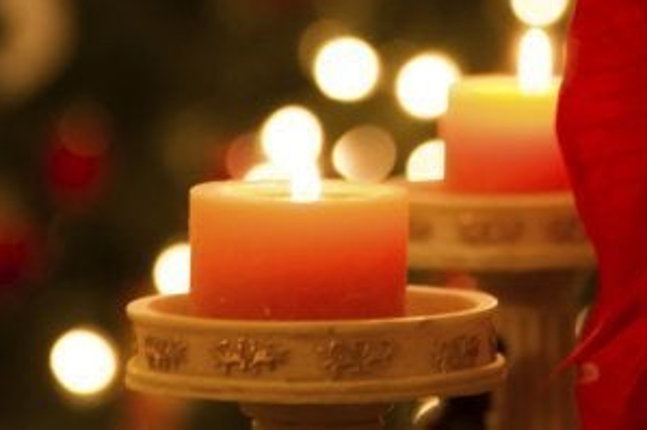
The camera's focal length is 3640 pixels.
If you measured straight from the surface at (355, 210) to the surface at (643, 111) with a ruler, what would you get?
~0.6 feet
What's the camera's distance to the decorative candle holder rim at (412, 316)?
~4.1 feet
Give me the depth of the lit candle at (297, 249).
~4.0 feet
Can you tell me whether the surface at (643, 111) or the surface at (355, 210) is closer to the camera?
the surface at (643, 111)
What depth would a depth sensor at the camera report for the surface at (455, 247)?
~4.6 feet
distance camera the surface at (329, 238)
~4.0 feet
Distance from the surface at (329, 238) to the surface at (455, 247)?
~0.6 feet
